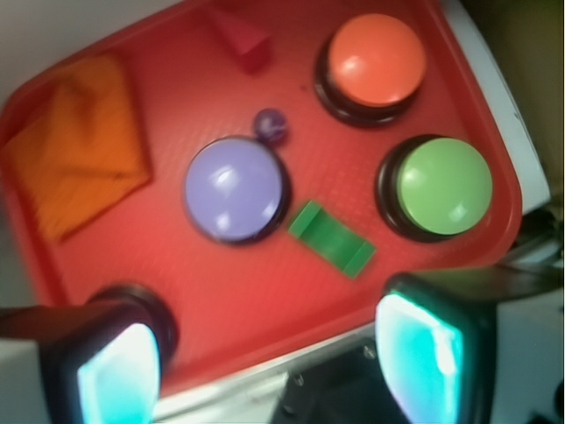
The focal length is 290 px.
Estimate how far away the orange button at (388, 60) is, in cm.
21.2
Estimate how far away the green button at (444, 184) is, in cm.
21.1
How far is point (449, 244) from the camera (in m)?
0.236
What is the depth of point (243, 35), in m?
0.218
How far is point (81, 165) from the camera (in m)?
0.236
